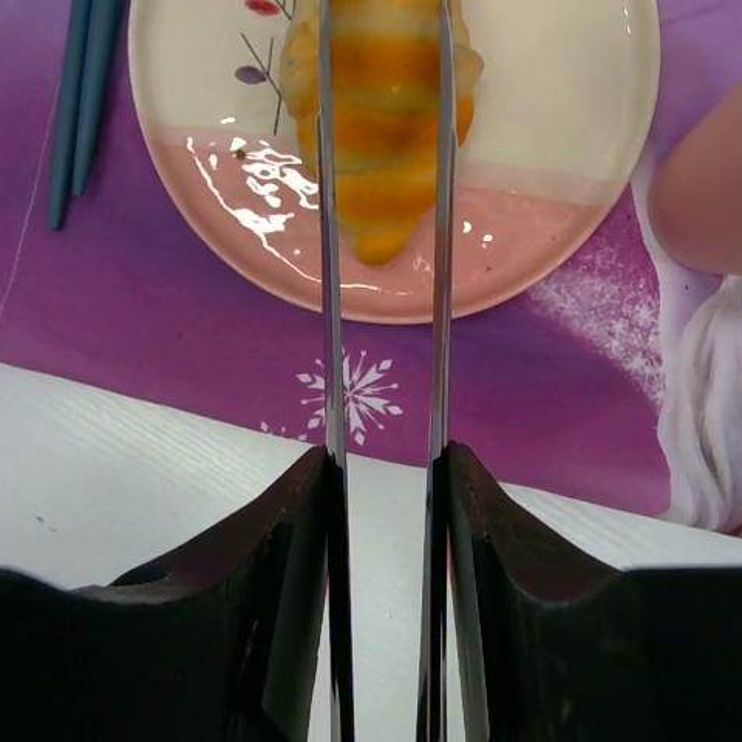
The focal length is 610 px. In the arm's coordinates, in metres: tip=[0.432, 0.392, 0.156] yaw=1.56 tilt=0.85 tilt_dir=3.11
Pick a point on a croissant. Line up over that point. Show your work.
Croissant: pixel (384, 39)
Where the gripper would land: (393, 416)
Error right in the picture ≈ -0.001 m
Error up in the picture ≈ 0.116 m
Picture right, in the arm's axes = (cos(yaw), sin(yaw)) = (cos(1.56), sin(1.56)) = (0.011, 1.000)
Picture up, in the arm's axes = (-sin(yaw), cos(yaw)) = (-1.000, 0.011)
Move = error right × picture right + error up × picture up = -0.001 × (0.011, 1.000) + 0.116 × (-1.000, 0.011) = (-0.116, 0.000) m
New position = tip + move = (0.432, 0.392) + (-0.116, 0.000) = (0.316, 0.392) m
Length of the move = √((-0.116)² + 0.000²) = 0.116 m
Lined up before the move (within 0.02 m)? 0.116 ≥ 0.02, so no
